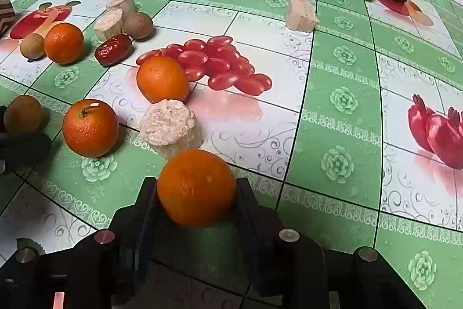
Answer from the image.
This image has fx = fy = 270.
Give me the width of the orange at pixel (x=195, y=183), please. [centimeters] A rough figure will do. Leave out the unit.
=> 3
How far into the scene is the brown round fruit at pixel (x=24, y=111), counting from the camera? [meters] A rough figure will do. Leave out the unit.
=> 0.15
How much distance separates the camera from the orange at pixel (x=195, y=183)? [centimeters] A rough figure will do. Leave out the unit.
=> 10
